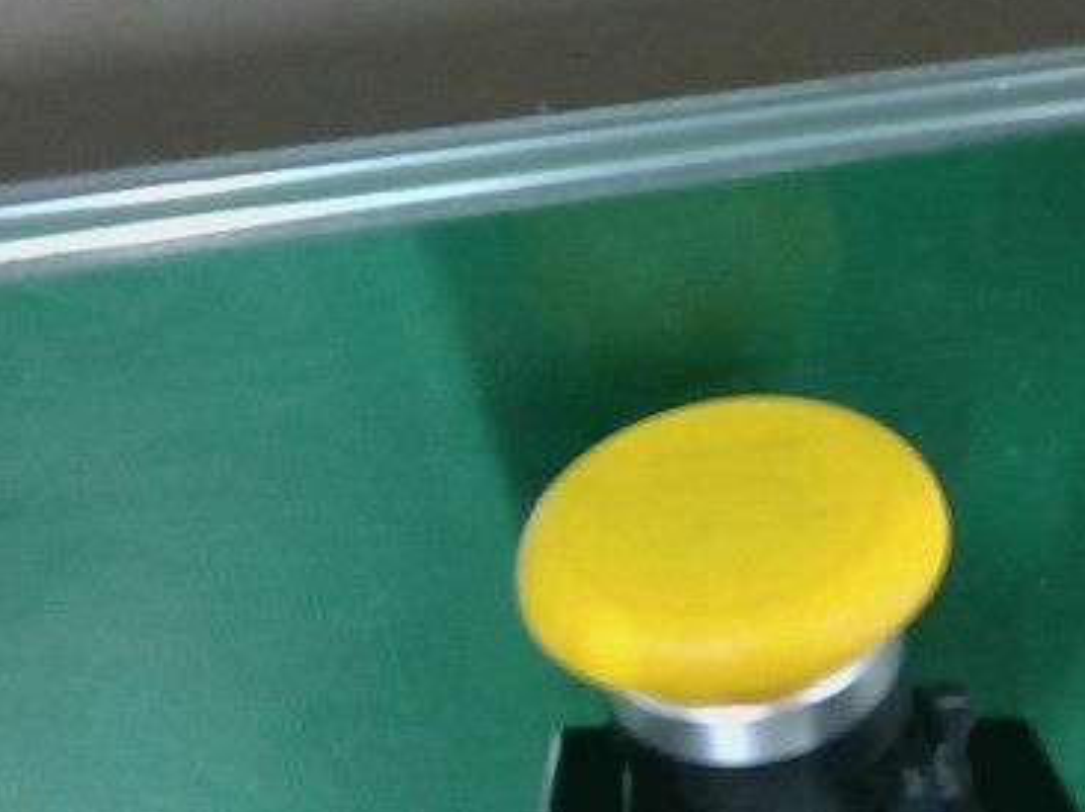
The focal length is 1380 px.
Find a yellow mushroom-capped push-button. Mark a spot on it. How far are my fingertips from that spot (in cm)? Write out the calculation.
Where the fingertips would meet: pixel (792, 807), depth ≈ 16.0 cm
Yellow mushroom-capped push-button: pixel (733, 546), depth ≈ 13.0 cm
Forward = object depth - fingertip depth = 13.0 - 16.0 = -3.0 cm
Right of the fingertips ≈ -0.8 cm
Down from the fingertips ≈ -3.5 cm
Total distance = √(forward² + right² + down²) = √((-3.0)² + (-0.8)² + (-3.5)²) = 4.7 cm
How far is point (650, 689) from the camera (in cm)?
12.5
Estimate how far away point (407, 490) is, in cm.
14.7
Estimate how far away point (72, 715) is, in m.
0.154
